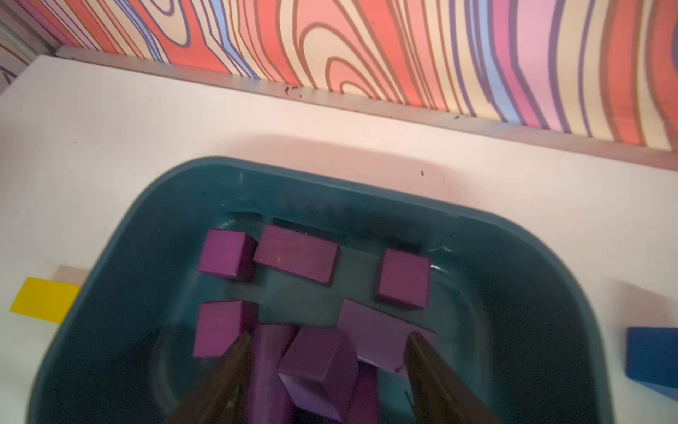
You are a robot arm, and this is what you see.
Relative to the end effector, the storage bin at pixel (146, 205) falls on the left.
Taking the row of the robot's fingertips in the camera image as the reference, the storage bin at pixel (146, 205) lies above it.
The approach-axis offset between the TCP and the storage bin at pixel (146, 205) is 7.7 cm.
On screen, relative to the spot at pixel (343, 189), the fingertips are lower.
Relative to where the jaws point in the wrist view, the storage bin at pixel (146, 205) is 2.2 cm up.
